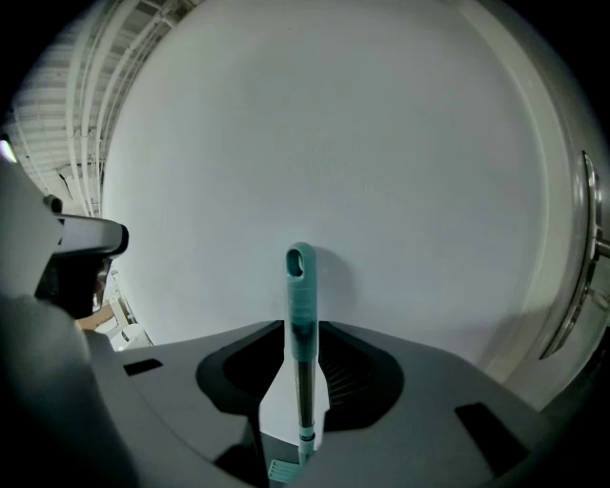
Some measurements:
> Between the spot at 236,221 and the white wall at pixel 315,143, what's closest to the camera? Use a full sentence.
Measured from the camera, the closer of the spot at 236,221 and the white wall at pixel 315,143 is the white wall at pixel 315,143.
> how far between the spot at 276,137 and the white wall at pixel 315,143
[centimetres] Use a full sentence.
The real-world distance between the spot at 276,137 and the white wall at pixel 315,143 is approximately 3.6 centimetres.
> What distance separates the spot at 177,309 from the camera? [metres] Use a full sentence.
In this image, the depth of the spot at 177,309 is roughly 0.184 metres.
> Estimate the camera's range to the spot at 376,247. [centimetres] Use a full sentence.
The spot at 376,247 has a depth from the camera of 9.7 centimetres.
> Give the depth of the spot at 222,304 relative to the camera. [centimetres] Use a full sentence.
The depth of the spot at 222,304 is 15.7 centimetres.
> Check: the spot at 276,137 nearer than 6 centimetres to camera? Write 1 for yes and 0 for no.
0
